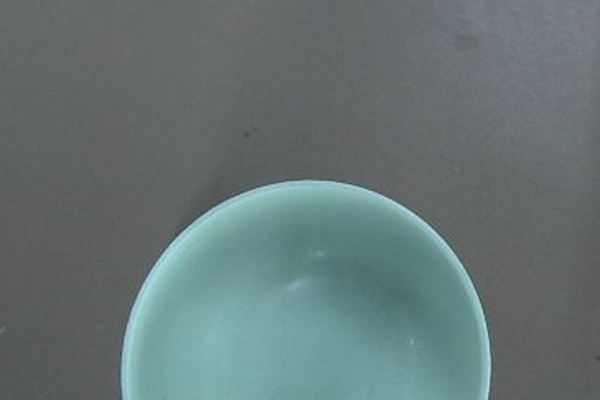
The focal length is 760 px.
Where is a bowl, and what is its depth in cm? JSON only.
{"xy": [309, 344], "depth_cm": 33.0}
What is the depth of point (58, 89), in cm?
36.0
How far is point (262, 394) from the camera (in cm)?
32.4
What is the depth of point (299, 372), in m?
0.327
